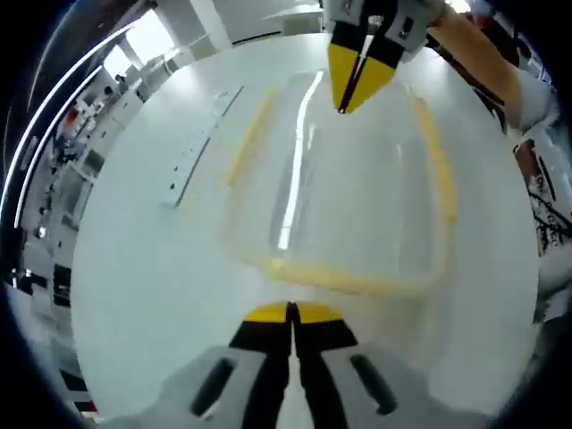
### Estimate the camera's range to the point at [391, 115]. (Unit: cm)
19.1 cm

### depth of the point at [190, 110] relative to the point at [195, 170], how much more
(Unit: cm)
8.0 cm

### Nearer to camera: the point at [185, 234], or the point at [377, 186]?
The point at [377, 186]

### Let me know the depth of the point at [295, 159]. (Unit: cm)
19.8 cm

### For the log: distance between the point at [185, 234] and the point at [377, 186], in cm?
21.9 cm

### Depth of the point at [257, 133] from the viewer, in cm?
22.8 cm

